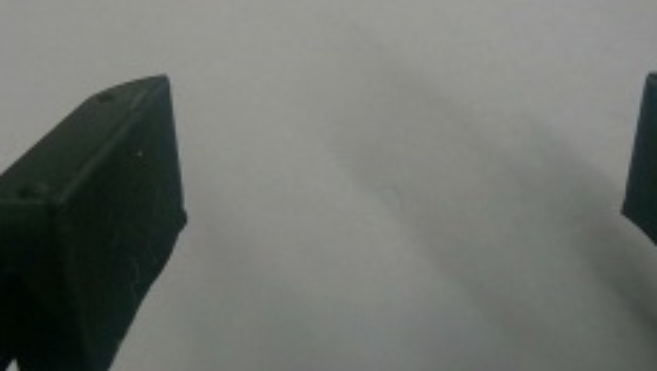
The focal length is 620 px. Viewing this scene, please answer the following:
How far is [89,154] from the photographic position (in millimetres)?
77

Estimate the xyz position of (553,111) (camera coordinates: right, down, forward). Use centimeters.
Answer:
(4.8, -1.6, 12.8)

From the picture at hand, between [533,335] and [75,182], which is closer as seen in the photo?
[75,182]

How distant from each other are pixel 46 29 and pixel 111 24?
0.89 inches

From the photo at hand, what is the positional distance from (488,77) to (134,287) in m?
0.087

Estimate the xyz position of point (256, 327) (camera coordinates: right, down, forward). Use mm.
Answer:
(-16, 31, 140)

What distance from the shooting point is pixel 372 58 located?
5.72 inches

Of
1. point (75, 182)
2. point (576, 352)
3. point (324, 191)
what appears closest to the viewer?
point (75, 182)

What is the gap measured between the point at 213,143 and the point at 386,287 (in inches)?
2.21

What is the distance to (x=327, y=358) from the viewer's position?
0.133 m

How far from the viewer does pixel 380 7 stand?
5.82 inches

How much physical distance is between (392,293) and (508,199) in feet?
0.102

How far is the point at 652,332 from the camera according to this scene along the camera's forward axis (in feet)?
0.371

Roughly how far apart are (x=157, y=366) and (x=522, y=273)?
84mm

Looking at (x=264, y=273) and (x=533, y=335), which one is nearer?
(x=533, y=335)

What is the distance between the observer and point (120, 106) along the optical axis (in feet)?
0.296

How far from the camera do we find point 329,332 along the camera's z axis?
0.134 meters

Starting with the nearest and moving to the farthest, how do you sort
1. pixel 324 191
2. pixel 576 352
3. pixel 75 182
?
pixel 75 182, pixel 576 352, pixel 324 191

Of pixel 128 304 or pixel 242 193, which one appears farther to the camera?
pixel 242 193

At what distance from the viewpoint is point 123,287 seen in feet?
0.279

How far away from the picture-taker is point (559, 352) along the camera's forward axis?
0.386 ft

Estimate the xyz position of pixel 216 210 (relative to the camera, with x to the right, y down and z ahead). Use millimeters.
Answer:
(-26, 6, 150)

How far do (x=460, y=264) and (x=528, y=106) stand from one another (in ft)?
0.122
